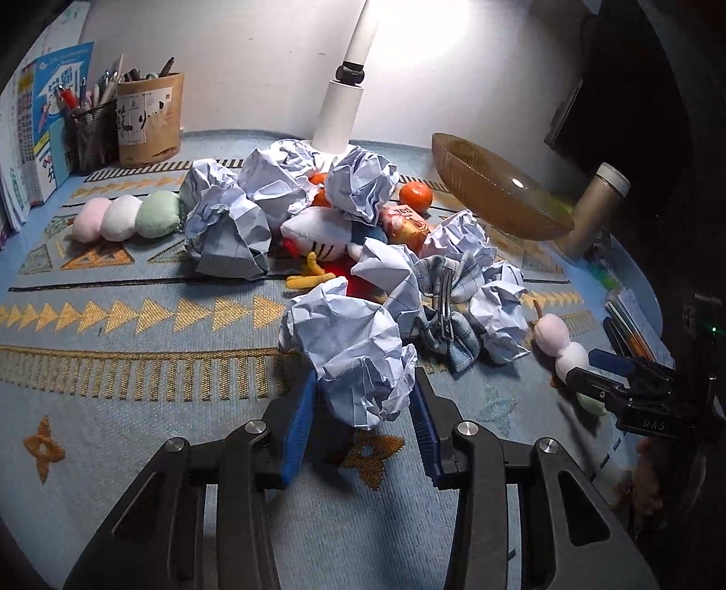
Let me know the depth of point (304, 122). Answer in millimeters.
360 millimeters from the camera.
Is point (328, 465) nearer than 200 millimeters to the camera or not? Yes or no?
Yes.
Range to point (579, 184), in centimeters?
I'd estimate 57.4 centimeters.
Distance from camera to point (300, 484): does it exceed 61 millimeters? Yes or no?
Yes.
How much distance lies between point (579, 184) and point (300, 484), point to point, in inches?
Around 36.4 inches, point to point.
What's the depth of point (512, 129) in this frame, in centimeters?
Its depth is about 42.9 centimeters.
